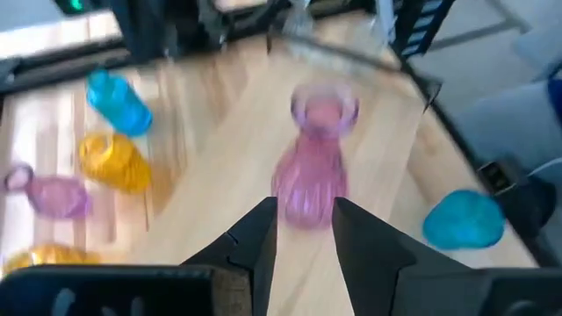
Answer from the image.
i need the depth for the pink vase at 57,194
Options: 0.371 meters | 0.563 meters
0.371 meters
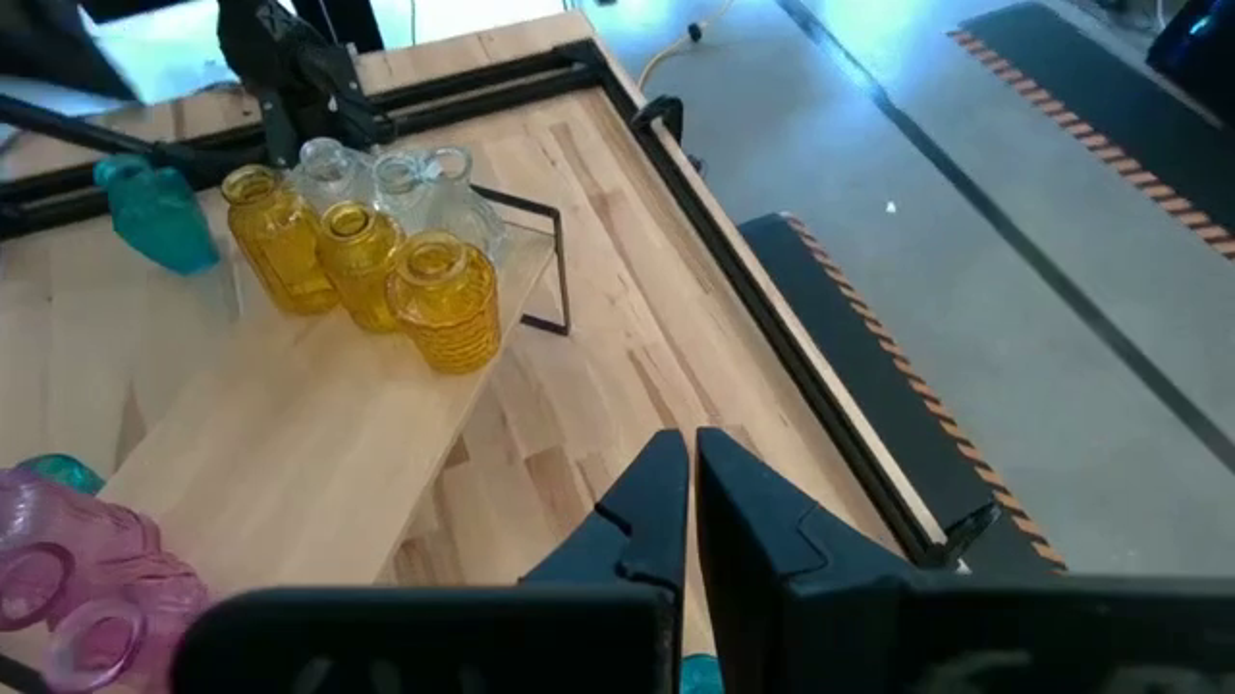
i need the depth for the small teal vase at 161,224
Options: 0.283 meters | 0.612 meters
0.612 meters
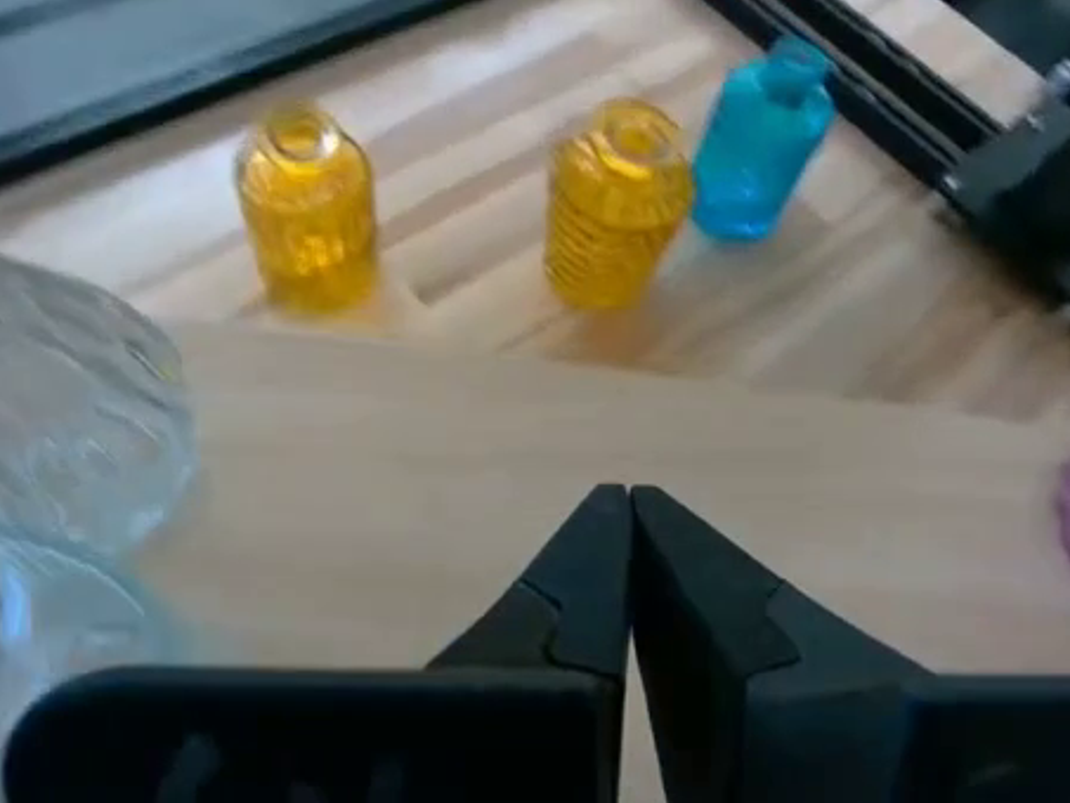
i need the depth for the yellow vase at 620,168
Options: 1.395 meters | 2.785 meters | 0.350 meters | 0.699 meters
0.350 meters
